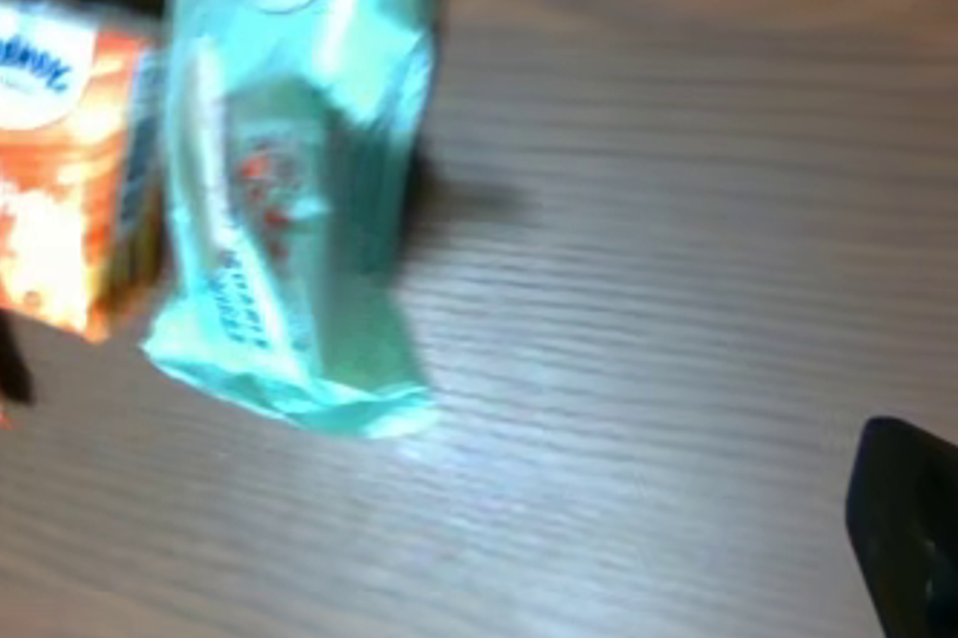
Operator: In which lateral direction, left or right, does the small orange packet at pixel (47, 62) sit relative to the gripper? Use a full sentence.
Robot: In this image, the small orange packet at pixel (47, 62) sits on the gripper's left.
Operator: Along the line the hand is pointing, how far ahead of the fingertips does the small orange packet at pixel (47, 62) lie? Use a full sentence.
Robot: Counting only the direction the gripper points, the small orange packet at pixel (47, 62) is ahead of the jaw tips by 11.8 centimetres.
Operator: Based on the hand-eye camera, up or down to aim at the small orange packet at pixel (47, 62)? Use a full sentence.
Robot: Seen from the hand camera, aiming at the small orange packet at pixel (47, 62) calls for a shift up.
